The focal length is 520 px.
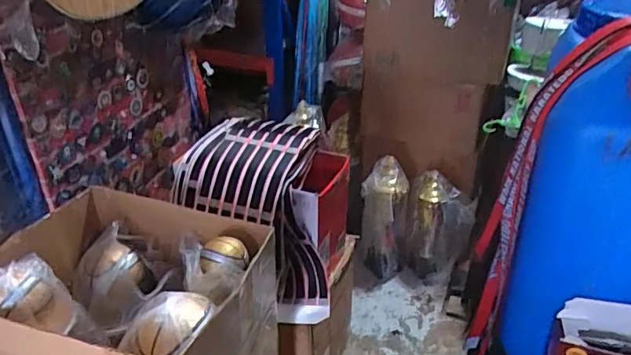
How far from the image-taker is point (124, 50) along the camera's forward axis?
149.8 centimetres

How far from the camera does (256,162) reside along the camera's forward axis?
1320 mm

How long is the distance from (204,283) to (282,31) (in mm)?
1917

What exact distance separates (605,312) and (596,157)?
0.186 metres

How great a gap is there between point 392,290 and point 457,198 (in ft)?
1.393

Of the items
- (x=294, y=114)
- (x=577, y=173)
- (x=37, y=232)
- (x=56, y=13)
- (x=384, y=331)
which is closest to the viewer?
(x=577, y=173)

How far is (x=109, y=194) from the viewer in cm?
119.7

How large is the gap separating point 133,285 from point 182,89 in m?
0.823

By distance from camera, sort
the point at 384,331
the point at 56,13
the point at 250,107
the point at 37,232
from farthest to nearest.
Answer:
1. the point at 250,107
2. the point at 384,331
3. the point at 56,13
4. the point at 37,232

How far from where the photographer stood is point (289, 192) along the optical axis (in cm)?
128.1

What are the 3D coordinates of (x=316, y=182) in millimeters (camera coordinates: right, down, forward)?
(4, 15, 1360)

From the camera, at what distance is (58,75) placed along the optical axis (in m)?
1.379

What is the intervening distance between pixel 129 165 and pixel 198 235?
0.468 m

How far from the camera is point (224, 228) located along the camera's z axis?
1.087 m

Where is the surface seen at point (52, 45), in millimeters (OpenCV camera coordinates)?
(-657, -328, 1340)

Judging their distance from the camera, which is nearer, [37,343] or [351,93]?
[37,343]

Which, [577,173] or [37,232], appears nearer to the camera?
[577,173]

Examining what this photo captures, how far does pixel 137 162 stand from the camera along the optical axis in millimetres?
1501

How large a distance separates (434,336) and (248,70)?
169.6 centimetres

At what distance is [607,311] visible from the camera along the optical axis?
1.908 ft

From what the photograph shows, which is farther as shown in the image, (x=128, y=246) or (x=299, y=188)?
(x=299, y=188)

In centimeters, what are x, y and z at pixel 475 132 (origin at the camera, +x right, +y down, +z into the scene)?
(59.7, -16.6, 195.0)

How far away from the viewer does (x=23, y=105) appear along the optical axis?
1192 millimetres
